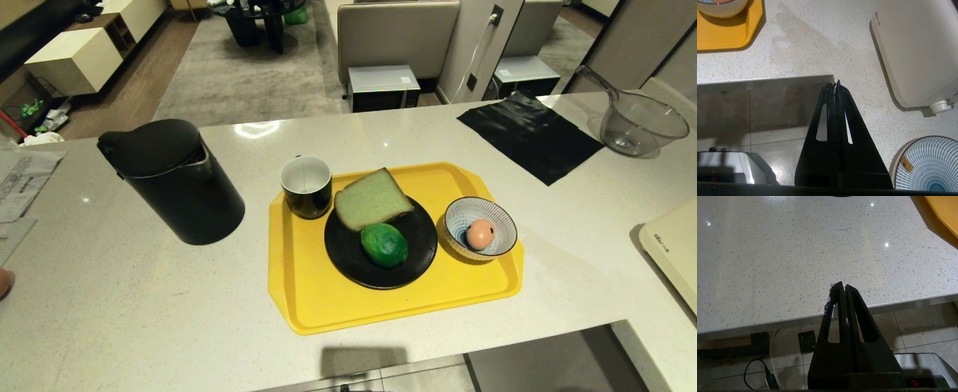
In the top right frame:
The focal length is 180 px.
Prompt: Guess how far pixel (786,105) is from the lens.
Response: 1.296 m.

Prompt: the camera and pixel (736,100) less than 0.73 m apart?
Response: No.

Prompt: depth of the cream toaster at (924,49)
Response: 0.256 m.

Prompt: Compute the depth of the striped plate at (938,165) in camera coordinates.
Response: 0.280 m.

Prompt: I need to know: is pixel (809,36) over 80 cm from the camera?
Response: No.

